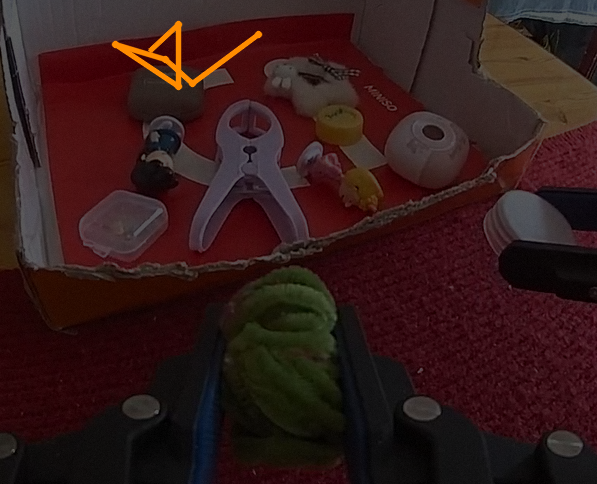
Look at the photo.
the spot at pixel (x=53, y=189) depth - 23.3 centimetres.
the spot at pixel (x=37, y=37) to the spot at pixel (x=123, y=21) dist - 6.2 centimetres.
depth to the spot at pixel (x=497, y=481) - 6.7 centimetres.
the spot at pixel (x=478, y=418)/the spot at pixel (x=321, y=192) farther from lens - The spot at pixel (x=321, y=192).
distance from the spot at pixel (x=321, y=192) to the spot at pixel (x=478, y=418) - 14.1 centimetres.
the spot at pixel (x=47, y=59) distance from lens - 27.8 centimetres.
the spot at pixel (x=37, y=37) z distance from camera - 26.4 centimetres.
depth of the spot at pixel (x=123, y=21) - 29.2 centimetres.
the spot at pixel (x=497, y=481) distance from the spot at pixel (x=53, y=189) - 24.3 centimetres.
